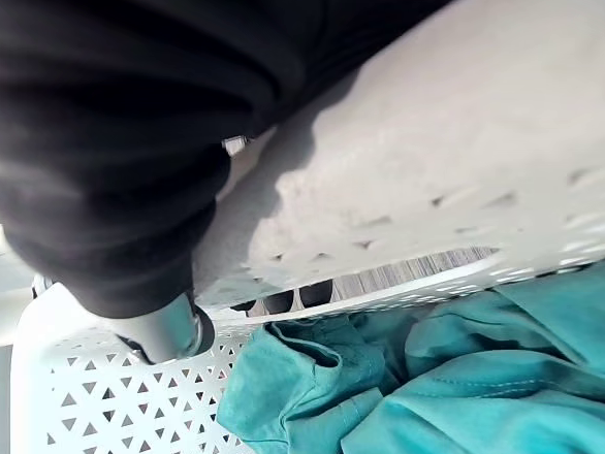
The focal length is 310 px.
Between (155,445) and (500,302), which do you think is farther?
(155,445)

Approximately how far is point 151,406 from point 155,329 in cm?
13.6

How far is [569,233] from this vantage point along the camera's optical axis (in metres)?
0.08

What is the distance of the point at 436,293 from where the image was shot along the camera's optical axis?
13.0 cm

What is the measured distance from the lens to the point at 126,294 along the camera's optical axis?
5.8 cm

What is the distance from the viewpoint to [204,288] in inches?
3.59

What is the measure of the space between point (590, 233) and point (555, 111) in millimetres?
59

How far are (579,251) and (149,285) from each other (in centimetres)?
11.9

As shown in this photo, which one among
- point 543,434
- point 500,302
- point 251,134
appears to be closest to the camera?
point 251,134

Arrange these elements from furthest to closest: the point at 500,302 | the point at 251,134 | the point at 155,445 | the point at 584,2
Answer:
the point at 155,445
the point at 500,302
the point at 251,134
the point at 584,2

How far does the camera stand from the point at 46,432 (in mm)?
135

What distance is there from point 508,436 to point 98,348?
6.98 inches

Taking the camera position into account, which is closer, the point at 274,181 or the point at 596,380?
the point at 274,181

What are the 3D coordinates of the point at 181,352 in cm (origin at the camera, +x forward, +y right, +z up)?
(8.6, -3.4, -3.5)

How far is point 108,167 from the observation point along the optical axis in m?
0.04

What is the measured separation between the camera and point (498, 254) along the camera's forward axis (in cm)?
9.1

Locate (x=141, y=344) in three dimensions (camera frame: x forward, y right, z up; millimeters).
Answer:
(73, -39, -28)

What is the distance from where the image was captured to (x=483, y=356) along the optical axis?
12.7 cm

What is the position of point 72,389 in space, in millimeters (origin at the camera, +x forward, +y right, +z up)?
(146, -113, -80)

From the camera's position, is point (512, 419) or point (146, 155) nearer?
point (146, 155)

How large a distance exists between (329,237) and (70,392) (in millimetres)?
163

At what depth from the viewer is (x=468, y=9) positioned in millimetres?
40

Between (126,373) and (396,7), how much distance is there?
0.19 m
